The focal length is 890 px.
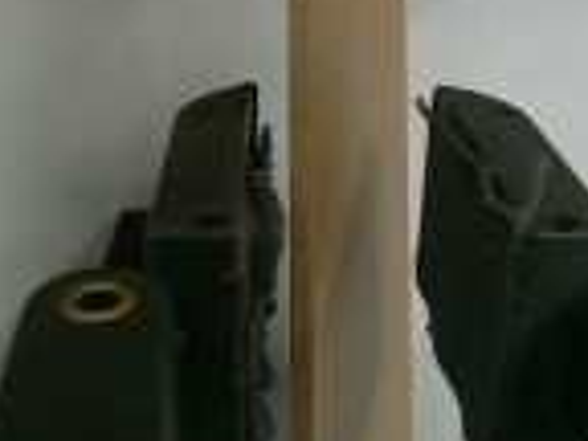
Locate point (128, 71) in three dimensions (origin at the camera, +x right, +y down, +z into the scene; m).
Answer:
(-0.035, -0.032, 0.185)

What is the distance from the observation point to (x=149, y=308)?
2.82 inches

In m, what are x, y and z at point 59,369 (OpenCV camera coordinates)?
(-0.017, 0.011, 0.064)

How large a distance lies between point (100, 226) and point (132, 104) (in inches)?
1.13

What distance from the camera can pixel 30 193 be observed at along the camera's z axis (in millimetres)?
170

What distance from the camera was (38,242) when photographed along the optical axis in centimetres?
16.6

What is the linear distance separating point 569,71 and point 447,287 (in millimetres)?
121

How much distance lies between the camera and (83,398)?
6.2cm

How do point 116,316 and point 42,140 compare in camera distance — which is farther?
point 42,140

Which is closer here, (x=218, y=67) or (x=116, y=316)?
(x=116, y=316)

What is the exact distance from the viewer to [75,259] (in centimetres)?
16.5

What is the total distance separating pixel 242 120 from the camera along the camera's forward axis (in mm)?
98

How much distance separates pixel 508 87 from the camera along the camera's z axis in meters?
0.19

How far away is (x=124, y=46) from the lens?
0.19 meters

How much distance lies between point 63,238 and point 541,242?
0.366ft

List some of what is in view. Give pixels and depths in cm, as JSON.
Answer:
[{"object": "thin wooden strut", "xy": [345, 55], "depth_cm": 8.4}]
